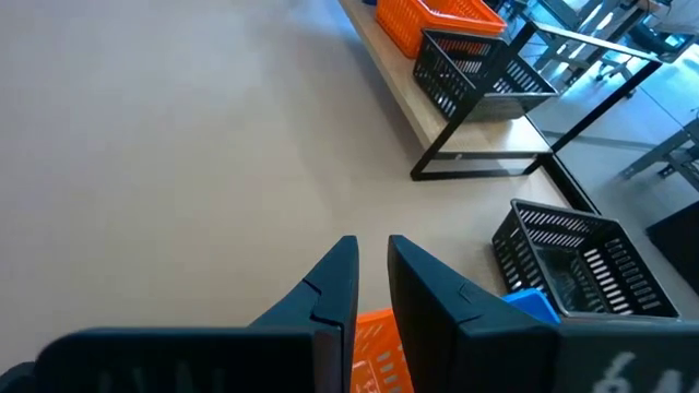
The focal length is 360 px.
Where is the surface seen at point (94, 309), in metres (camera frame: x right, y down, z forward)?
(-0.149, 0.065, 0.205)

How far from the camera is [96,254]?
0.731 ft

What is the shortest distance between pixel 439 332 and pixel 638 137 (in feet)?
11.512

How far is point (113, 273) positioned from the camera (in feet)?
0.722

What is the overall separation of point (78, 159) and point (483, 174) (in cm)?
39.6

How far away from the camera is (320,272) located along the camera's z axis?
0.258ft

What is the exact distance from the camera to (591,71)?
3.340m

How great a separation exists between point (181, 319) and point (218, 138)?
0.533 ft

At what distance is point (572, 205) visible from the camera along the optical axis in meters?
0.456

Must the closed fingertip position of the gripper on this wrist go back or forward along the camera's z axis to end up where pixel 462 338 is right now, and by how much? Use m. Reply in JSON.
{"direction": "back", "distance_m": 0.050}

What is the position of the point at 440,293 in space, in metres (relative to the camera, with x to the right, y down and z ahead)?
(0.018, 0.019, 0.070)

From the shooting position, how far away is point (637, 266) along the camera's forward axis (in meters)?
0.352

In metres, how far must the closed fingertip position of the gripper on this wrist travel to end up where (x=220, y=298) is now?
0.164

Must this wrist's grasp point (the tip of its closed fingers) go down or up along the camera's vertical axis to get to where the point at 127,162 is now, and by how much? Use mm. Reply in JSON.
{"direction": "up", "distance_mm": 46}

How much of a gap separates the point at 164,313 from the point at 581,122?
0.452m

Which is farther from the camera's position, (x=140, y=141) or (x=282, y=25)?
(x=282, y=25)

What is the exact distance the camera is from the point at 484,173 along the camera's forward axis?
42.8 centimetres

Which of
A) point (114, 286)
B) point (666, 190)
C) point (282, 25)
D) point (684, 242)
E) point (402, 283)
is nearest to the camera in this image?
point (402, 283)

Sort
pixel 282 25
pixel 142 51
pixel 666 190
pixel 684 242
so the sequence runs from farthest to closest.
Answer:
1. pixel 666 190
2. pixel 684 242
3. pixel 282 25
4. pixel 142 51

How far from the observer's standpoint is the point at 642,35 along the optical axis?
9.355 feet

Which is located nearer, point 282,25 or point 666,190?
point 282,25

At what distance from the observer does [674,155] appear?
2188 mm

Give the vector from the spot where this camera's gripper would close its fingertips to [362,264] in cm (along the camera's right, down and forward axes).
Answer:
(-0.1, 3.6, 18.0)

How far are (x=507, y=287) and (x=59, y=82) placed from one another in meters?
0.429

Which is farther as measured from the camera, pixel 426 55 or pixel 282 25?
pixel 282 25

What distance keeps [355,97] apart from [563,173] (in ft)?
0.960

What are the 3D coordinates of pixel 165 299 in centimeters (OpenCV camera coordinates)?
(-11.6, 6.4, 22.2)
